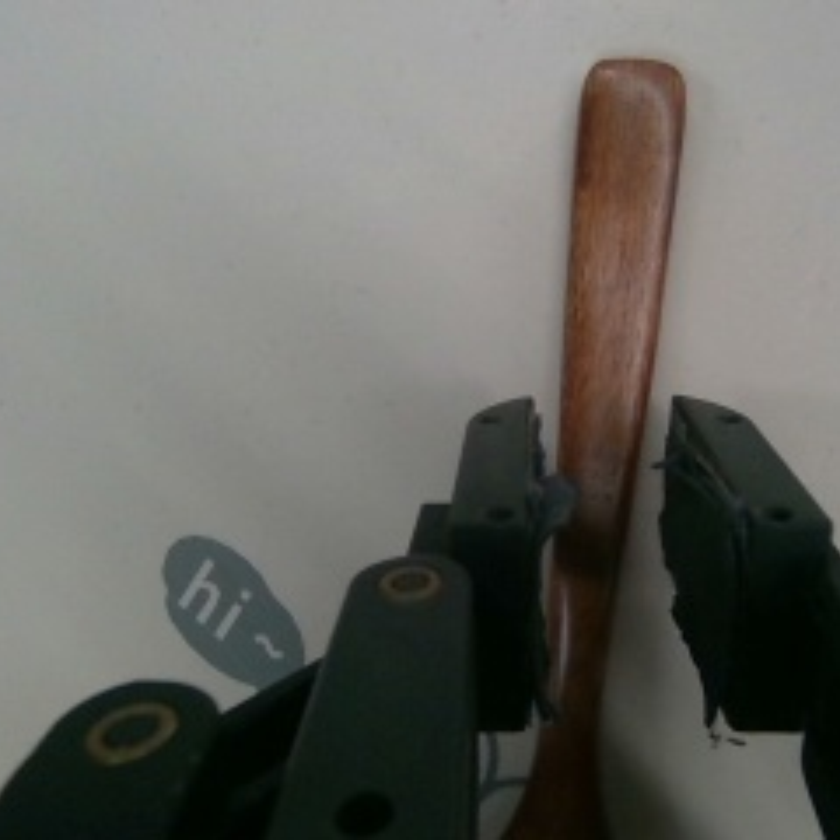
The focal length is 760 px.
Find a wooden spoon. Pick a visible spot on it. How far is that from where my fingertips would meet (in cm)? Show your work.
Where the fingertips would meet: at (598, 463), depth ≈ 11.2 cm
Wooden spoon: at (614, 299), depth ≈ 11.9 cm
Ahead = object depth − fingertip depth = 11.9 − 11.2 = 0.7 cm
Right of the fingertips ≈ 0.3 cm
Down from the fingertips ≈ -2.5 cm
Straight-line distance = √(ahead² + right² + down²) = √(0.7² + 0.3² + (-2.5)²) = 2.6 cm
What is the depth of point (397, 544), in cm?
12.8
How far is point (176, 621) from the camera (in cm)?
13.6
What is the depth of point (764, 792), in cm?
11.7
